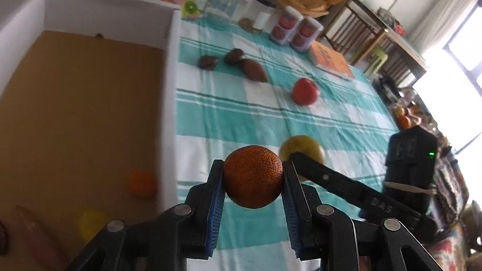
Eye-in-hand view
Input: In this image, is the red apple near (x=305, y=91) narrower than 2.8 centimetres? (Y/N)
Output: N
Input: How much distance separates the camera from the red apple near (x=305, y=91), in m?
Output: Depth: 0.523 metres.
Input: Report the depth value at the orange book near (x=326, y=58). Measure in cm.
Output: It's about 78.2 centimetres away.
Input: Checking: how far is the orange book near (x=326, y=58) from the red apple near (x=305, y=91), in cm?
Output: ~33.0 centimetres
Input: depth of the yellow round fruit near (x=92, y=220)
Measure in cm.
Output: 19.1 centimetres, roughly.
